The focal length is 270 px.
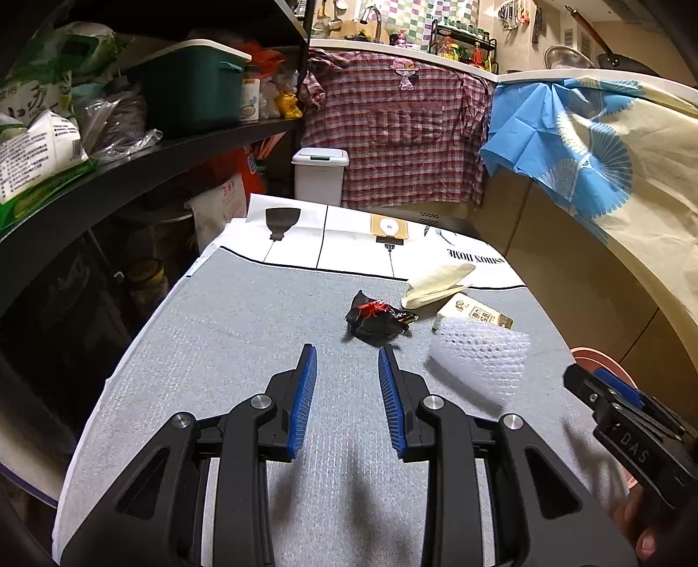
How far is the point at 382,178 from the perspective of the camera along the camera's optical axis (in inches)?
42.29

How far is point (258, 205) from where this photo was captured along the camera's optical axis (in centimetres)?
39.3

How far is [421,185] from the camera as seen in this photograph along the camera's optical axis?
3.543 ft

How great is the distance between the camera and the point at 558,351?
23.1cm

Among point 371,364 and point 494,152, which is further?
point 494,152

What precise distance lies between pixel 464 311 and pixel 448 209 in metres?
1.077

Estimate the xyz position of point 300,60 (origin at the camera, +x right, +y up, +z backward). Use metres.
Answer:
(-0.189, 0.874, -0.767)

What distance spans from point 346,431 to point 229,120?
1.864 ft

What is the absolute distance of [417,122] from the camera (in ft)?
3.039

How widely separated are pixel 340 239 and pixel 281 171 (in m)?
0.794

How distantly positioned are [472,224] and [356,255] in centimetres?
99.7

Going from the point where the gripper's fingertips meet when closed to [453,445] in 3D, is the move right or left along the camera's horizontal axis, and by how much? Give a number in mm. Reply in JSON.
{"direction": "right", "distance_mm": 27}

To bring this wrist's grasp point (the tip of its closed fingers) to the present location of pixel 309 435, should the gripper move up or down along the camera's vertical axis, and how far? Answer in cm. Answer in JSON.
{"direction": "down", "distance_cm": 6.9}

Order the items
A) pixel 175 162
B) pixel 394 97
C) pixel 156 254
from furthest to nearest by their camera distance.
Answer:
pixel 394 97, pixel 156 254, pixel 175 162

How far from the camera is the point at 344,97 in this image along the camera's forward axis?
873 millimetres

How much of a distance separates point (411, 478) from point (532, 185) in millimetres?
908

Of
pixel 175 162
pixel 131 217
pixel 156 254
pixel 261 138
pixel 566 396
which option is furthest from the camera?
pixel 261 138

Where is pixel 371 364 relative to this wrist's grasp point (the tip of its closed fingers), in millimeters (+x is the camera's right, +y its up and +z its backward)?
(20, -34, -92)

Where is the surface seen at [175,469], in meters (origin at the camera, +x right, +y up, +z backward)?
(-0.043, -0.047, -0.044)

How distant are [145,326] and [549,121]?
961mm

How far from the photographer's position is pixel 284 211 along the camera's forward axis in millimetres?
389

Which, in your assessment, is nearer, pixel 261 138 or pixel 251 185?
pixel 261 138

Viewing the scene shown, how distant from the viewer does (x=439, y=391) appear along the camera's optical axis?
203mm

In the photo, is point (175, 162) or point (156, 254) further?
point (156, 254)

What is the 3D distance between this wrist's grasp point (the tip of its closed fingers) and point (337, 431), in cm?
7.8

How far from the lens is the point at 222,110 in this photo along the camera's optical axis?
0.384m

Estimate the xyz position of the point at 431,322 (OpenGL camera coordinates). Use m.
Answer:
(0.087, -0.041, -0.273)
